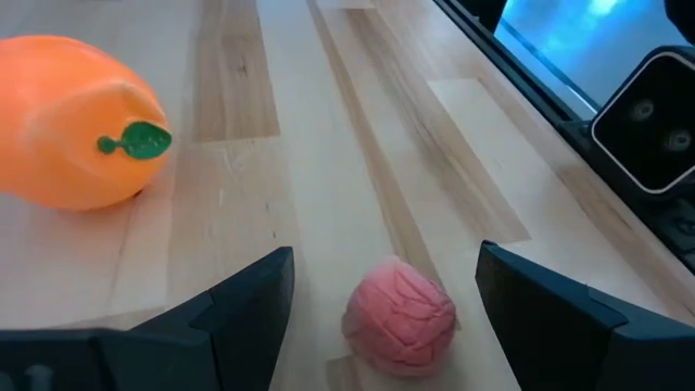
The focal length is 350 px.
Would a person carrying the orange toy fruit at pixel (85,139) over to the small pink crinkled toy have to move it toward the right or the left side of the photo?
right

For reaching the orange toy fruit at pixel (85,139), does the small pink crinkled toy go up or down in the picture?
up

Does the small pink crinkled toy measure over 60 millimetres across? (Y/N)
N

